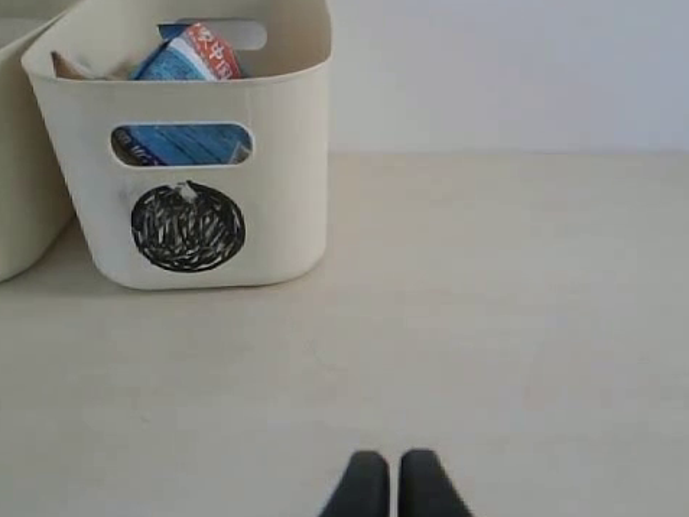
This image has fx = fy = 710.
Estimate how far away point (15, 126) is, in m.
0.440
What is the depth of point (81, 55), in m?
0.496
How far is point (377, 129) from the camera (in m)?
0.650
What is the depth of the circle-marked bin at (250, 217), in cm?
40.6
